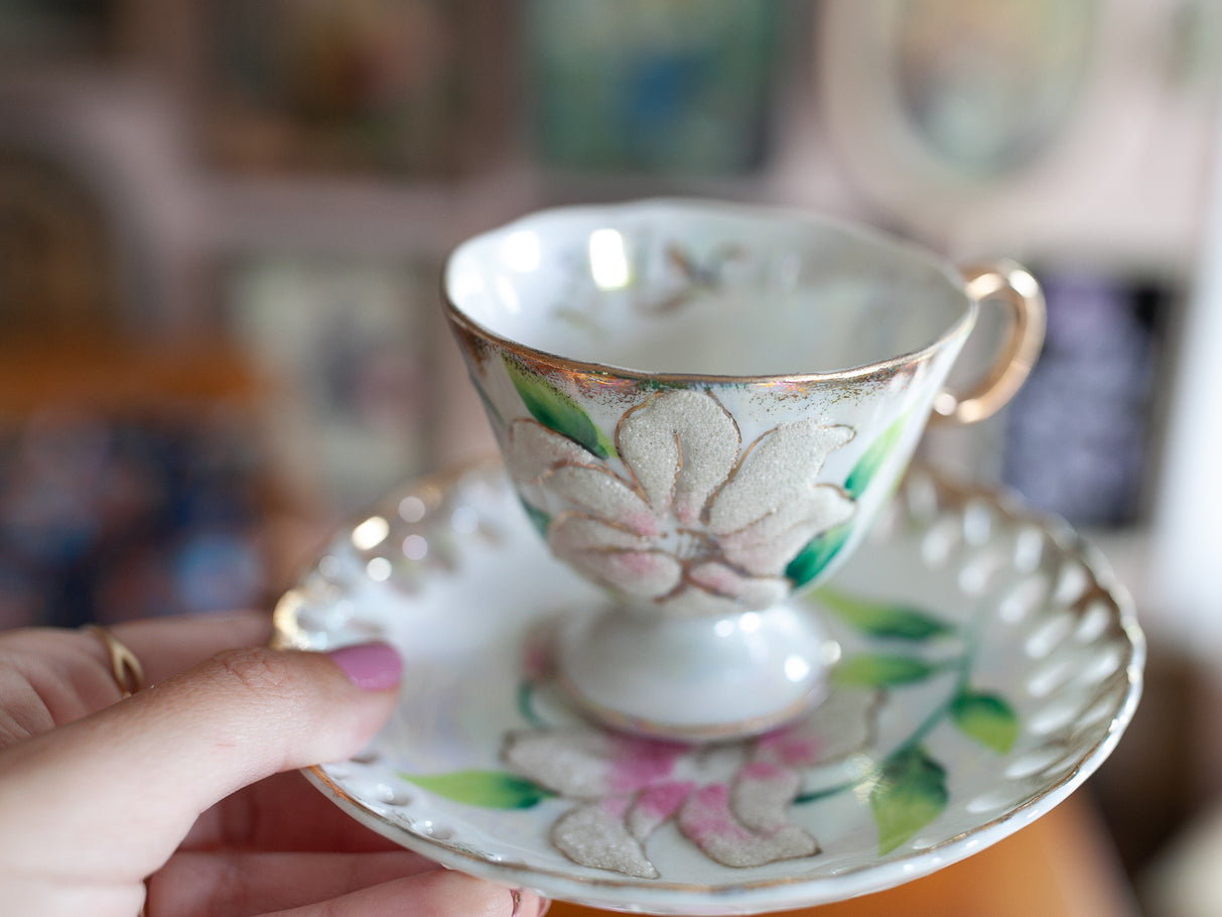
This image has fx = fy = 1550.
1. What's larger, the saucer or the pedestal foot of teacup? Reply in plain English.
Of the two objects, the saucer and the pedestal foot of teacup, the larger is the saucer.
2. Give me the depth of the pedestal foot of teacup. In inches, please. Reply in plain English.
From the viewpoint of this photo, the pedestal foot of teacup is 9.7 inches away.
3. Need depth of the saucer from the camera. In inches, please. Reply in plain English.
Seen from the camera, the saucer lies at a depth of 8.7 inches.
